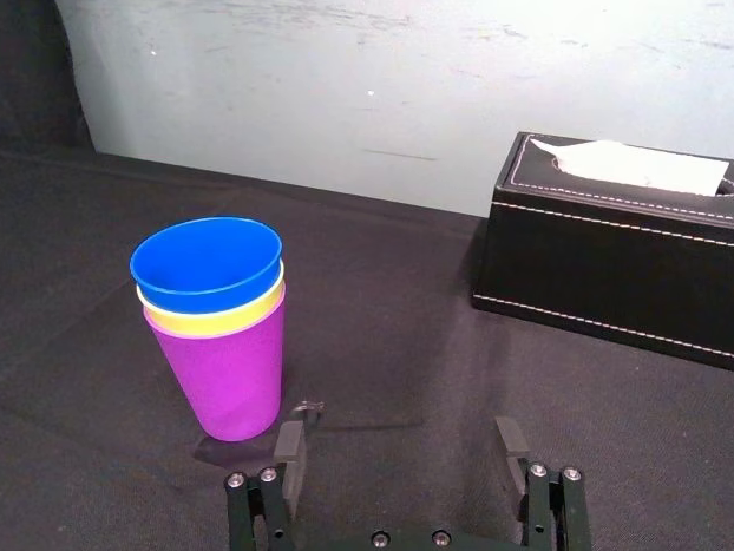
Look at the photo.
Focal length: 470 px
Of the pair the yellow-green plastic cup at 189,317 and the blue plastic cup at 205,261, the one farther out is the blue plastic cup.
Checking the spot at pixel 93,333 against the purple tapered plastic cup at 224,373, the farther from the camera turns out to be the spot at pixel 93,333.
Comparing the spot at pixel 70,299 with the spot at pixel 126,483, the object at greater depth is the spot at pixel 70,299.
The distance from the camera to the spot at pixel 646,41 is 551 millimeters.
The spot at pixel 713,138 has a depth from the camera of 578 millimeters.
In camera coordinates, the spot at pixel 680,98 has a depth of 568 millimeters.
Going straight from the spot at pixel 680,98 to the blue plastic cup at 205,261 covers 612 millimeters.
